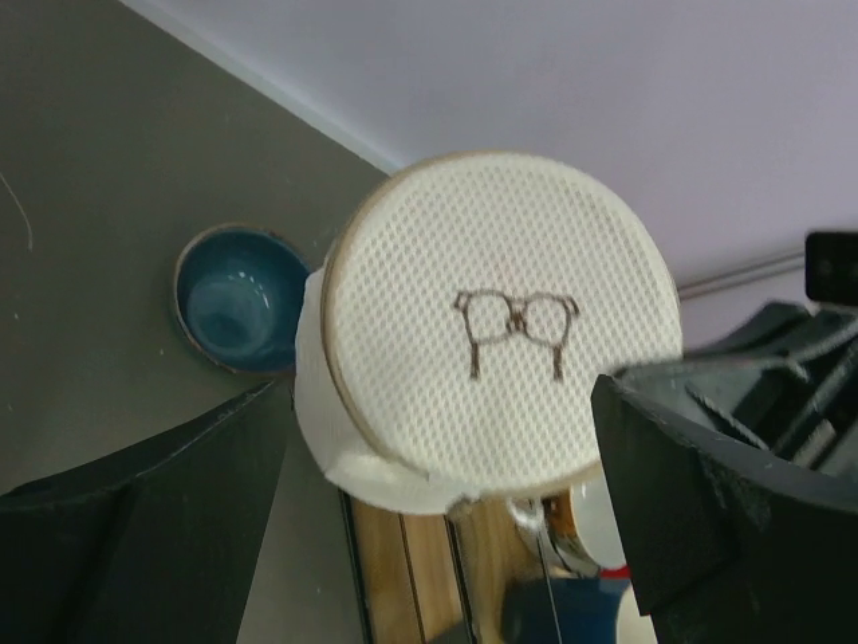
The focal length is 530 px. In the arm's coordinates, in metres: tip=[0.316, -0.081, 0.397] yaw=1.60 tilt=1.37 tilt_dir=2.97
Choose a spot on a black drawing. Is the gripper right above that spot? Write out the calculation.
Black drawing: at (503, 329)
Where the gripper would land: (96, 490)
Offset right in the image: about 0.065 m
Offset up in the image: about 0.047 m
Image right, in the arm's axes = (cos(yaw), sin(yaw)) = (cos(1.60), sin(1.60)) = (-0.029, 1.000)
Image up, in the arm's axes = (-sin(yaw), cos(yaw)) = (-1.000, -0.029)
Move = offset right * image right + offset up * image up = 0.065 * (-0.029, 1.000) + 0.047 * (-1.000, -0.029) = (-0.049, 0.064) m
Goal = tip + move = (0.316, -0.081) + (-0.049, 0.064) = (0.267, -0.017) m
Length of the move = sqrt((-0.049)^2 + 0.064^2) = 0.081 m
Lined up (within 0.02 m)? 0.081 >= 0.02, so no
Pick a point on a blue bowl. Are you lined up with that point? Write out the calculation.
Blue bowl: at (243, 299)
Where the gripper would land: (96, 490)
Offset right in the image: about 0.082 m
Offset up in the image: about 0.188 m
Image right, in the arm's axes = (cos(yaw), sin(yaw)) = (cos(1.60), sin(1.60)) = (-0.029, 1.000)
Image up, in the arm's axes = (-sin(yaw), cos(yaw)) = (-1.000, -0.029)
Move = offset right * image right + offset up * image up = 0.082 * (-0.029, 1.000) + 0.188 * (-1.000, -0.029) = (-0.190, 0.077) m
Goal = tip + move = (0.316, -0.081) + (-0.190, 0.077) = (0.126, -0.004) m
Length of the move = sqrt((-0.190)^2 + 0.077^2) = 0.205 m
Lined up (within 0.02 m)? 0.205 >= 0.02, so no
